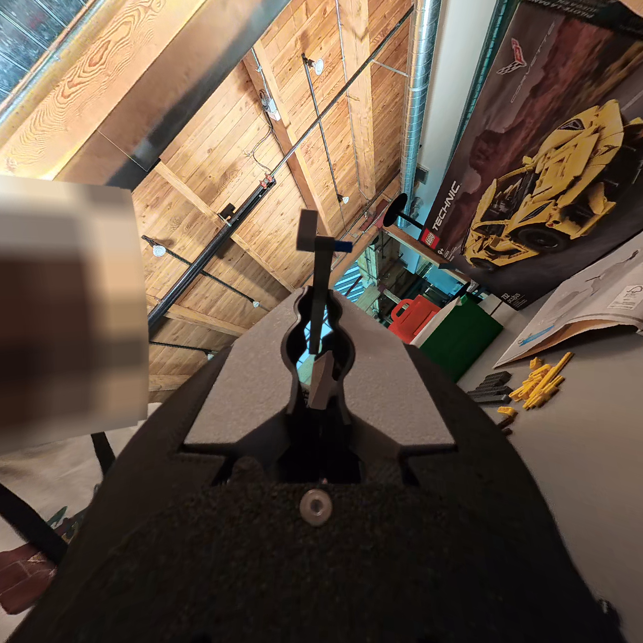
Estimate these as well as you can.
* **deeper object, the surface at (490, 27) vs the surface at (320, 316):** the surface at (490, 27)
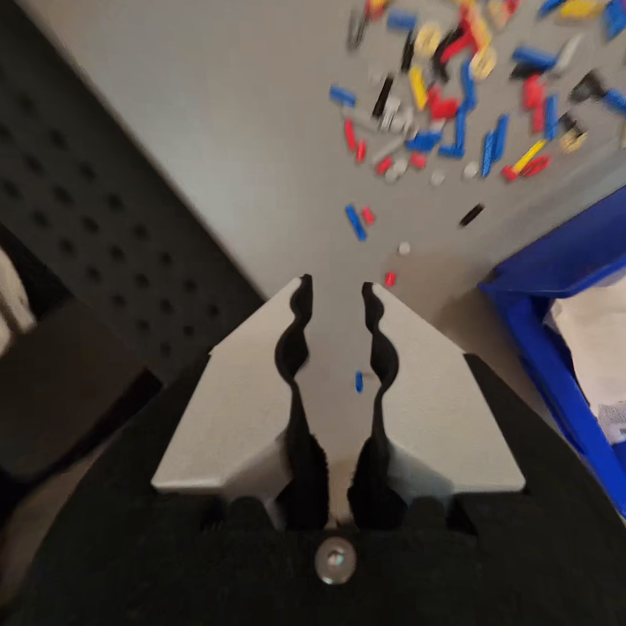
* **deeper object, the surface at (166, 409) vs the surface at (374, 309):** the surface at (374, 309)
